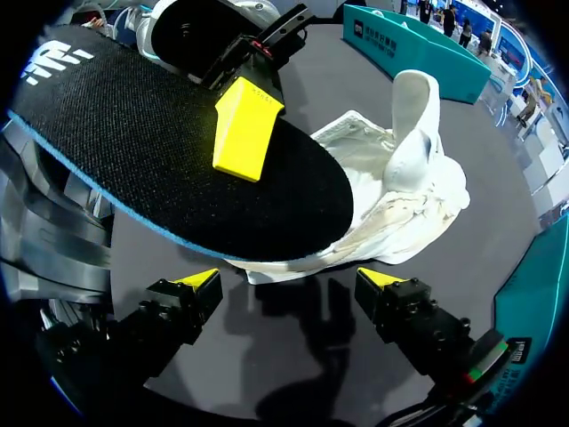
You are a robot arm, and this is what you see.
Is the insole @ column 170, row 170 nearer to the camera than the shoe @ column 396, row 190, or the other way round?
the insole

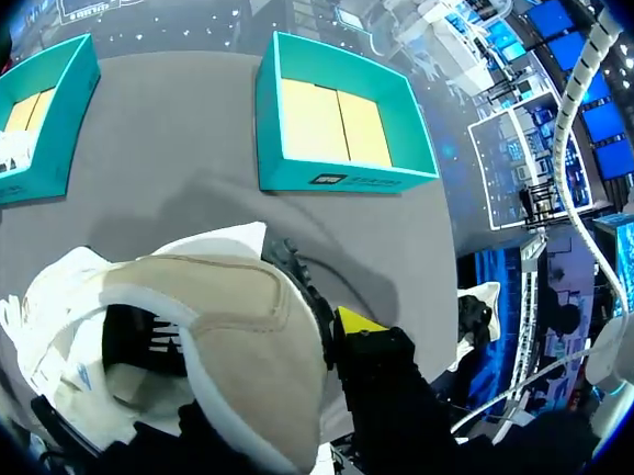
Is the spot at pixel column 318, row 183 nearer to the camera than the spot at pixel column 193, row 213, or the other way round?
the spot at pixel column 193, row 213

